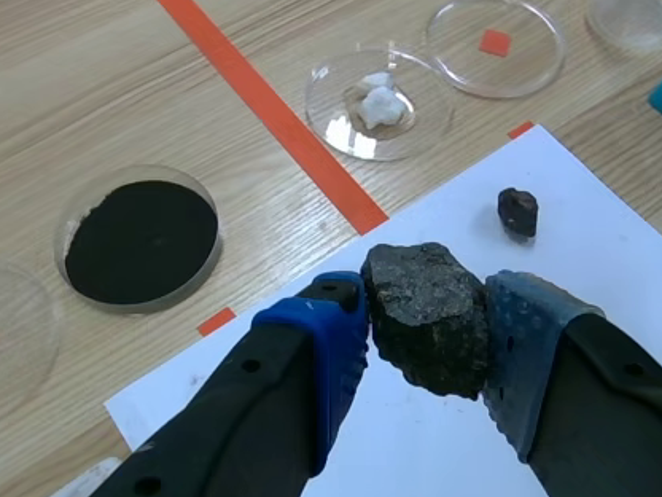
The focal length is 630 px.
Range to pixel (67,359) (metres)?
0.320 metres.

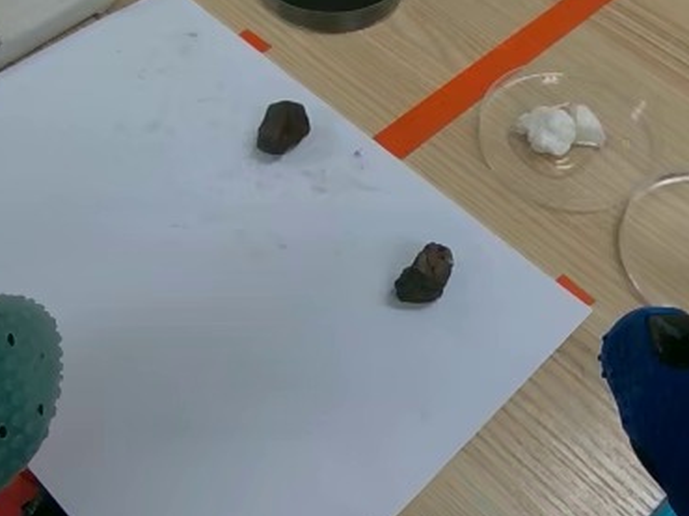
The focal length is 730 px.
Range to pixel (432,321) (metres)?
0.315 metres.

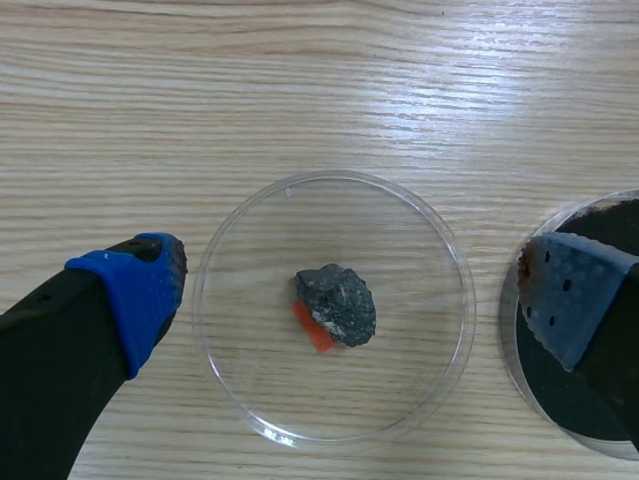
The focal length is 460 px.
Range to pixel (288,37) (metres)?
0.160 metres.

